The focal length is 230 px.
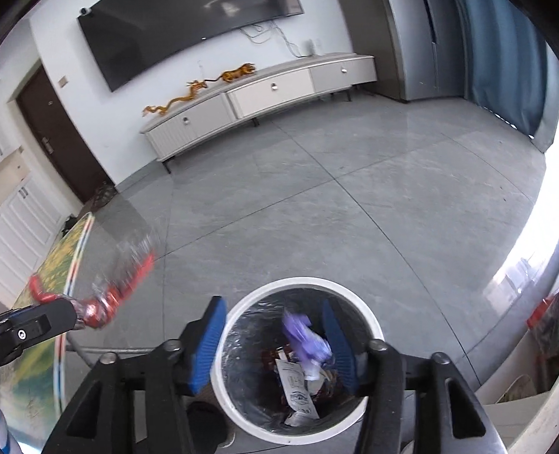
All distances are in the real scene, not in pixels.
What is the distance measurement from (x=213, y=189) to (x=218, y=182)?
0.062 metres

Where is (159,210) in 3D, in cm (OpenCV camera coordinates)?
(-69.5, -10.5, 119.1)

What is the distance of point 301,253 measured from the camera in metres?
0.713

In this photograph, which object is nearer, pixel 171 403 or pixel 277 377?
pixel 171 403

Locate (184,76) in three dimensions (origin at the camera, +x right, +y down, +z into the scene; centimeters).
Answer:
(-68.9, -113.5, 131.4)

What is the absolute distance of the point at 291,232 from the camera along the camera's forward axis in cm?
78.3

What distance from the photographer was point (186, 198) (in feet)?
3.845

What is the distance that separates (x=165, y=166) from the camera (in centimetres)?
149.5

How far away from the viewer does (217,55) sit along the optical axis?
4.248 ft

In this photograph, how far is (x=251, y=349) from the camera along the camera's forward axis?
1.172ft

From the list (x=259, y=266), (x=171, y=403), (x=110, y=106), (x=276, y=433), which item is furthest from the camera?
(x=110, y=106)

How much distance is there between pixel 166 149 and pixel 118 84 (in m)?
0.715

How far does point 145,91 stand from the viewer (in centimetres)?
127.0

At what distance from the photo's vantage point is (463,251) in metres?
0.540

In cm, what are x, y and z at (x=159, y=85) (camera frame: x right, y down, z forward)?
(-88.3, -108.7, 128.2)

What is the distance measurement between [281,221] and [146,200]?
42.08 inches

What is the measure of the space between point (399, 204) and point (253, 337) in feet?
2.189

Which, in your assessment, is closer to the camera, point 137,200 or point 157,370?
point 157,370

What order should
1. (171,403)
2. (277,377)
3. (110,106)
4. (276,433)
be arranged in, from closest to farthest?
(171,403)
(276,433)
(277,377)
(110,106)

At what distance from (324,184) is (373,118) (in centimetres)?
76.3

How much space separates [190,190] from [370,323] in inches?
47.11

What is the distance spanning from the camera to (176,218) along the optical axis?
106.8cm

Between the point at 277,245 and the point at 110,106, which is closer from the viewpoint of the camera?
the point at 277,245
